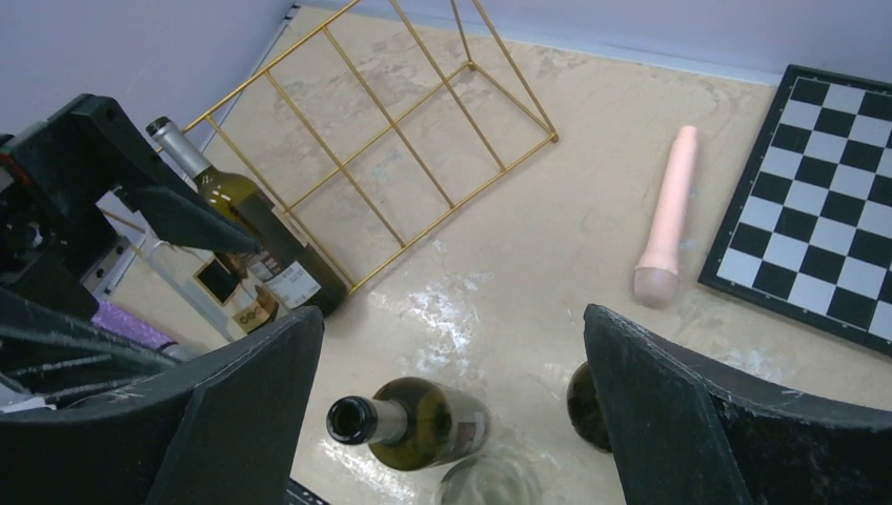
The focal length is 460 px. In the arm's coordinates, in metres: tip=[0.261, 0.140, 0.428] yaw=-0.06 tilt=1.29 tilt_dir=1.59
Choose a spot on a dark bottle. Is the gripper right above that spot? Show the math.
Dark bottle: pixel (584, 407)
Where the gripper would land: (547, 444)
Offset right in the picture ≈ 0.042 m
Offset up in the picture ≈ 0.009 m
Picture right, in the arm's axes = (cos(yaw), sin(yaw)) = (cos(-0.06), sin(-0.06)) = (0.998, -0.060)
Picture up, in the arm's axes = (-sin(yaw), cos(yaw)) = (0.060, 0.998)
Move = offset right × picture right + offset up × picture up = 0.042 × (0.998, -0.060) + 0.009 × (0.060, 0.998) = (0.042, 0.006) m
Target = tip + move = (0.261, 0.140) + (0.042, 0.006) = (0.303, 0.146) m
Distance to move = √(0.042² + 0.006²) = 0.042 m
Lined up (within 0.02 m)? 0.042 ≥ 0.02, so no
